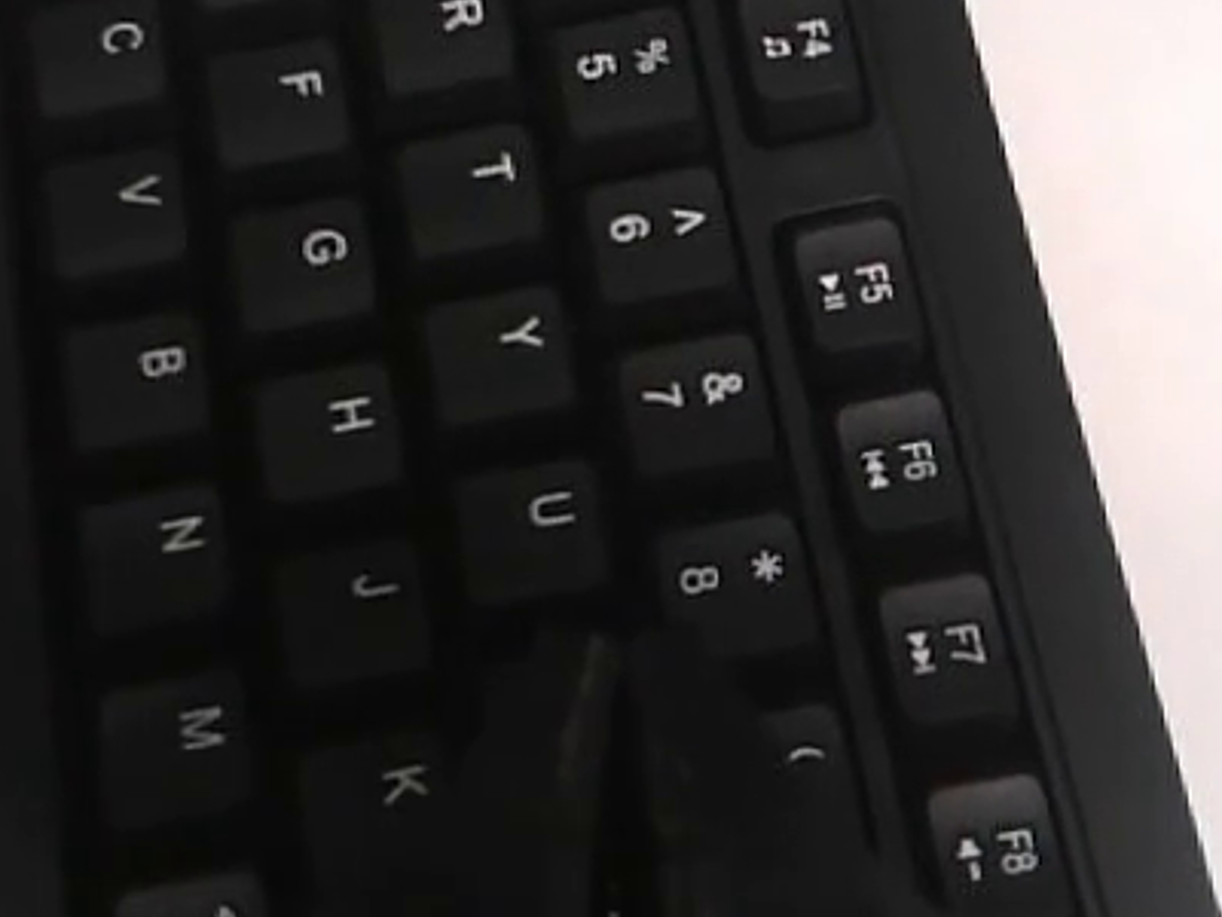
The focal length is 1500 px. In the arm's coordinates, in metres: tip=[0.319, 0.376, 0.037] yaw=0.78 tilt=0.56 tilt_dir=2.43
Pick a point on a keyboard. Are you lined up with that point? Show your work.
Keyboard: at (236, 270)
Going straight down, the gripper lands at: (622, 796)
Offset right in the image ≈ -0.042 m
Offset up in the image ≈ 0.053 m
Image right, in the arm's axes = (cos(yaw), sin(yaw)) = (cos(0.78), sin(0.78)) = (0.711, 0.703)
Image up, in the arm's axes = (-sin(yaw), cos(yaw)) = (-0.703, 0.711)
Move = offset right × image right + offset up × image up = -0.042 × (0.711, 0.703) + 0.053 × (-0.703, 0.711) = (-0.067, 0.008) m
New position = tip + move = (0.319, 0.376) + (-0.067, 0.008) = (0.252, 0.384) m
Distance to move = √((-0.067)² + 0.008²) = 0.067 m
Lined up (within 0.02 m)? 0.067 ≥ 0.02, so no
